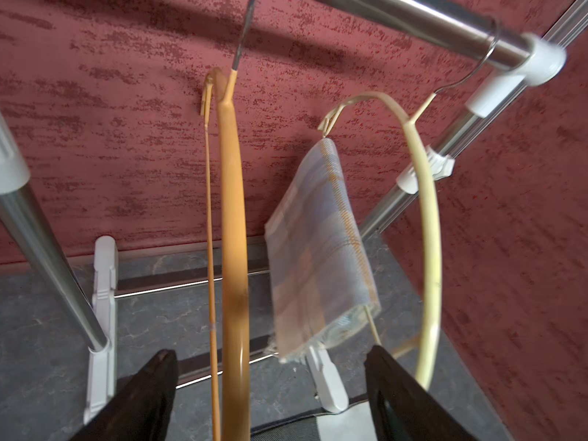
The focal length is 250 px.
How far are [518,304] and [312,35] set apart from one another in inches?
27.80

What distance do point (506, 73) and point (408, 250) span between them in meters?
0.69

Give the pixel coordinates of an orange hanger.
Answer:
(233, 229)

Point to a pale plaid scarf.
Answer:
[321, 248]

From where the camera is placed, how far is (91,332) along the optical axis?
0.951 feet

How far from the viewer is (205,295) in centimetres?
50.2

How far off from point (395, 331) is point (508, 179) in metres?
0.43

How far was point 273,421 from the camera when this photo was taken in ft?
1.40

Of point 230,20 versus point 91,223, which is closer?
point 230,20

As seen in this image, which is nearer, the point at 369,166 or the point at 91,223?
the point at 91,223

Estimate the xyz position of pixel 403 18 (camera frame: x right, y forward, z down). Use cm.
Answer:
(6.1, 14.7, -10.8)

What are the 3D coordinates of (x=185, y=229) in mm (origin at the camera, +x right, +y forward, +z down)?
(-246, 536, 20)

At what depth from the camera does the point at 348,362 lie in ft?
1.79

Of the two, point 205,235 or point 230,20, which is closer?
point 230,20

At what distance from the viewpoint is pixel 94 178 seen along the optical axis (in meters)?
0.36

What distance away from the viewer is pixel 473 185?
0.68 metres

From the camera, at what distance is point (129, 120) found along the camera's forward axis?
1.032 feet

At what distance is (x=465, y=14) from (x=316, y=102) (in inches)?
10.89

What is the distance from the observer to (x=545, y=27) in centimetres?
52.0

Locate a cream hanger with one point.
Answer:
(427,213)
